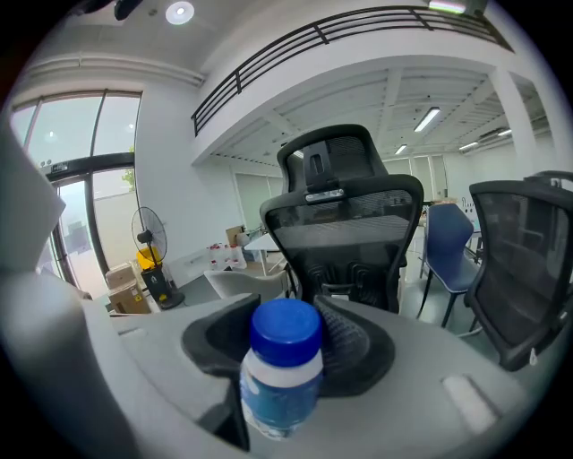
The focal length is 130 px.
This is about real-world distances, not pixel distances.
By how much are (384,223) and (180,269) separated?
118.52 inches

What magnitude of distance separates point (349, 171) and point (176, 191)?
3117mm

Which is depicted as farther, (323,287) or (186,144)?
(186,144)

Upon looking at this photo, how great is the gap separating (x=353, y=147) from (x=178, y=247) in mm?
3014

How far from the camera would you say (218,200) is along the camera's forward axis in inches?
123.62

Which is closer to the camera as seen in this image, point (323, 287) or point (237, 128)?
point (323, 287)

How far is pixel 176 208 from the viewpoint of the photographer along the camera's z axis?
2.224 metres

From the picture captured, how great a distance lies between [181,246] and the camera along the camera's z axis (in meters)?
2.245

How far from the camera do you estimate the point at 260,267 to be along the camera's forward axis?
269.1 centimetres

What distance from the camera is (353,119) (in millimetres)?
2367

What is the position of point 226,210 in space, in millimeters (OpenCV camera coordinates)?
(-1581, -489, 3334)

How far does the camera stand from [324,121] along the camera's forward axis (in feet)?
7.946

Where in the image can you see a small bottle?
[282, 377]

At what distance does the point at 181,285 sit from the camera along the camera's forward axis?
2060 millimetres

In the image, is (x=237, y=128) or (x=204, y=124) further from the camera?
(x=204, y=124)

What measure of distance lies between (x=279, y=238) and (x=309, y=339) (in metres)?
0.454

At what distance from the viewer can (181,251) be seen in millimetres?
2228

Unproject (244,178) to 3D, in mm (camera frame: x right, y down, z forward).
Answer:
(-1350, -1580, 4017)
